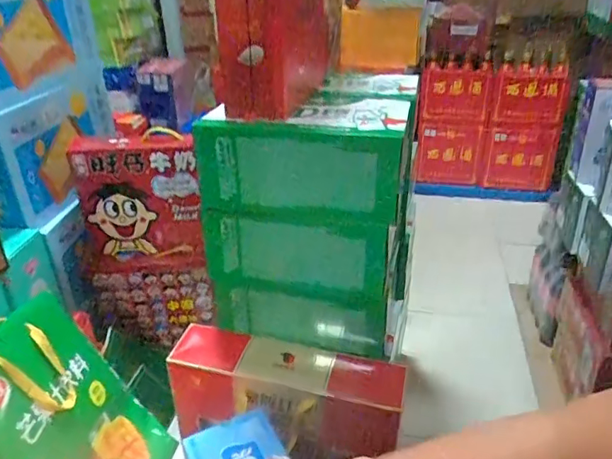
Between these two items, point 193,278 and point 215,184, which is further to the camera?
point 193,278

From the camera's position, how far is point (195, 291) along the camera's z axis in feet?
4.063

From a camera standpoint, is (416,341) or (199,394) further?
(416,341)

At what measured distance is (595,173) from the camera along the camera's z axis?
3.725 feet

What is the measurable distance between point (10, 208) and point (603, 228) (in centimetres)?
113.2

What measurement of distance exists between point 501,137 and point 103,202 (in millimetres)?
1503

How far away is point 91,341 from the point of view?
105.0 centimetres

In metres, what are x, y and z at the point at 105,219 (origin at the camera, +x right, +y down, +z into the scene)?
(-0.444, -0.023, 1.142)

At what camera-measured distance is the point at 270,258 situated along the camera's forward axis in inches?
37.47

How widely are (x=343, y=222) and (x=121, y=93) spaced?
1.594 meters

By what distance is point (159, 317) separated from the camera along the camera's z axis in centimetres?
123.9

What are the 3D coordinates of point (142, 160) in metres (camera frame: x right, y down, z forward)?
(-0.343, -0.145, 1.086)

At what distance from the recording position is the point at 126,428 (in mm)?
979

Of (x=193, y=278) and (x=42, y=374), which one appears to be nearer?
(x=42, y=374)

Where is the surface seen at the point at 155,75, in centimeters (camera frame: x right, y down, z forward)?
(-61.4, -62.8, 210.5)

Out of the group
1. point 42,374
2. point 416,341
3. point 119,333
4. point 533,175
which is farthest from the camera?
point 533,175

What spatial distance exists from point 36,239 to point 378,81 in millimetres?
740

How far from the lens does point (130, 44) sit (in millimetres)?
2055

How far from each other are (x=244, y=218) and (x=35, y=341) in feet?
1.321

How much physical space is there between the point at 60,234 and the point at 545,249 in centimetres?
125.0

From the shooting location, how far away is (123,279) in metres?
1.196

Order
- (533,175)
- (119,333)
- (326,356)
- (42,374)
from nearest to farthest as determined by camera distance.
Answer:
(42,374)
(326,356)
(119,333)
(533,175)

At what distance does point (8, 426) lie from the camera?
0.752 metres
